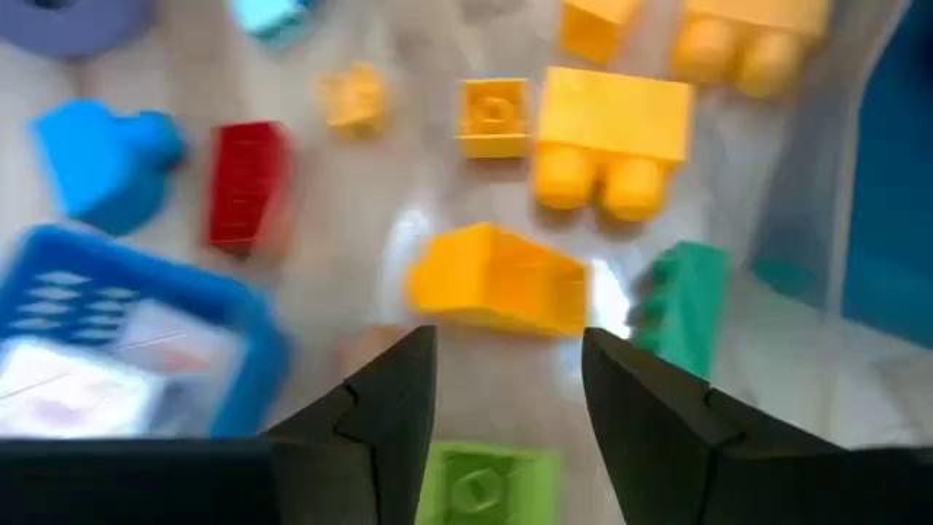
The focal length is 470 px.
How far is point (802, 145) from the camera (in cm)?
21.5
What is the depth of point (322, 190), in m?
0.252
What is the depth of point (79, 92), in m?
0.288
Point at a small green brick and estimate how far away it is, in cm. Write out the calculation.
Position in the image: (681, 305)
Opposite edges: (643, 300), (720, 314)
Size in pixels = √((720 − 643)² + (314 − 300)²) = 78 px
Actual size ≈ 2.9 cm
Depth = focal length × actual size / size in pixels = 470 × 2.9 / 78 = 17.5 cm
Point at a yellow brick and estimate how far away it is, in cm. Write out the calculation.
Position in the image: (493, 133)
Opposite edges: (491, 81), (493, 156)
Size in pixels = √((493 − 491)² + (156 − 81)²) = 75 px
Actual size ≈ 3.6 cm
Depth = focal length × actual size / size in pixels = 470 × 3.6 / 75 = 22.6 cm
